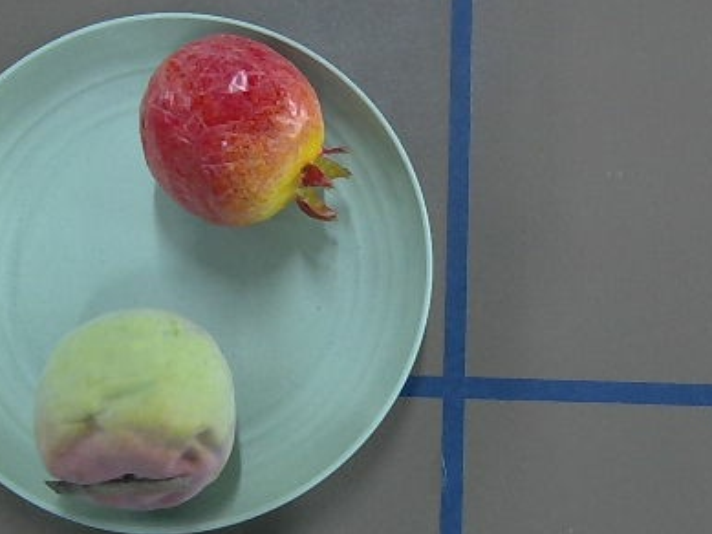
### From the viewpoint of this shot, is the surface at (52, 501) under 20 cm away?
Nope.

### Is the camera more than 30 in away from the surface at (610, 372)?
Nope.

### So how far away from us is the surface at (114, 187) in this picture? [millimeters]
Roughly 398 mm.

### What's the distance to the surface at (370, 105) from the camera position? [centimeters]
Roughly 38.4 cm.

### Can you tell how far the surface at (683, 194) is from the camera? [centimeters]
Roughly 41.1 cm.

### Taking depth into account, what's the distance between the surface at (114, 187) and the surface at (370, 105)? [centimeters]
Roughly 12.6 cm.

